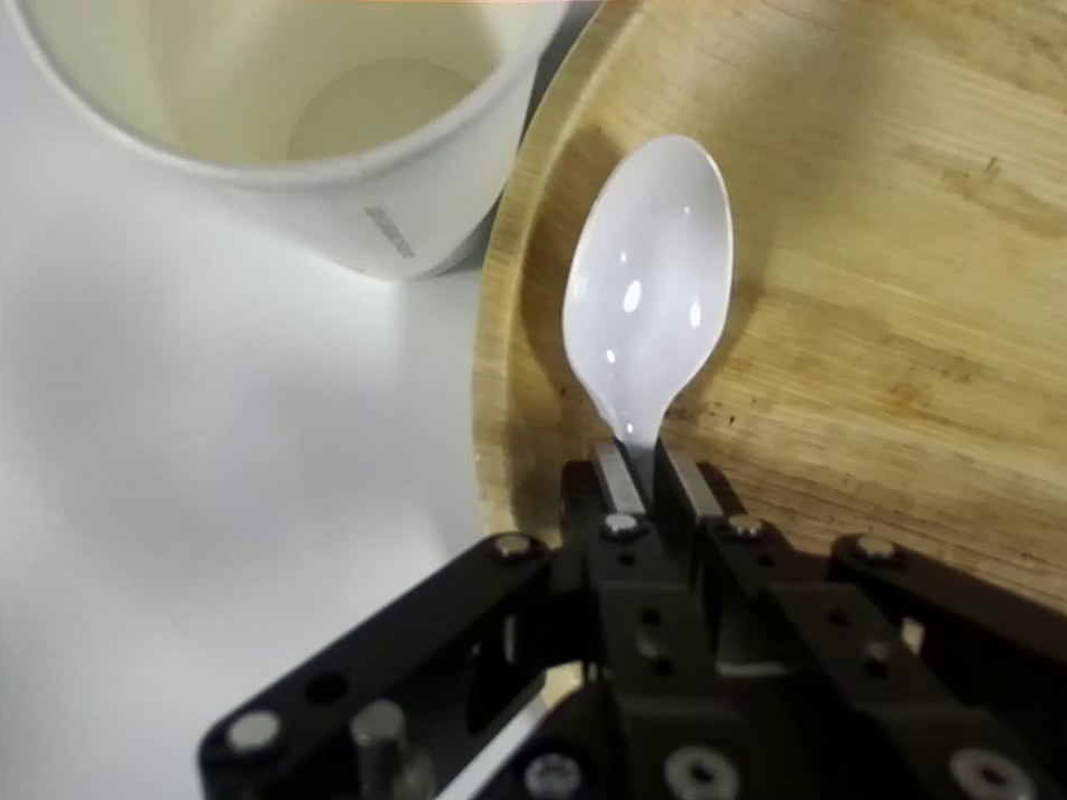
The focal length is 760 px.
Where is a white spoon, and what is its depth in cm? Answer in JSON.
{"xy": [650, 273], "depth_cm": 16.1}
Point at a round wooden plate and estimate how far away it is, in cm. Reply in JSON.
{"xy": [947, 398], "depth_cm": 16.6}
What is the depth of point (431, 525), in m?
0.172
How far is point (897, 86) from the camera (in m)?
0.159
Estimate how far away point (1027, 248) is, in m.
0.164
